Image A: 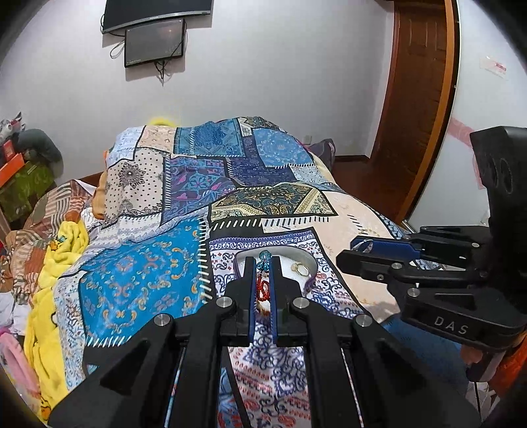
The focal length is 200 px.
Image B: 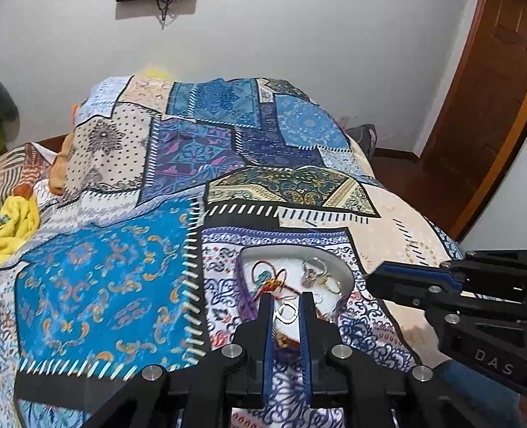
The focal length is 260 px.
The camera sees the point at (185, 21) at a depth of 40.2 inches.
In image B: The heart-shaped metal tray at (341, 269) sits 8.6 inches from the camera.
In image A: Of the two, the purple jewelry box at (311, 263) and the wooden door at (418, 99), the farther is the wooden door.
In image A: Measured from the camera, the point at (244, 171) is 24.8 inches away.
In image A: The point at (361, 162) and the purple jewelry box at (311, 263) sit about 85.4 inches from each other.
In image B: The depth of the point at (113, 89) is 21.8 inches.
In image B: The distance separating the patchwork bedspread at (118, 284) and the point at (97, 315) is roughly 1.4 inches.
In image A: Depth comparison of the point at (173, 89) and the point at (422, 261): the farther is the point at (173, 89).
